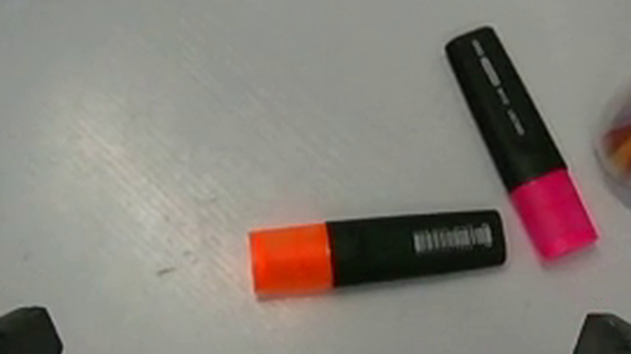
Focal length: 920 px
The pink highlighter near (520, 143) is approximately 2.4 cm in width.
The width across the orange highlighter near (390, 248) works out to 2.5 cm.
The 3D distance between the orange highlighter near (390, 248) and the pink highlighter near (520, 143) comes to 7.1 cm.
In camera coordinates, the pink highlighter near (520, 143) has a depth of 38.4 cm.
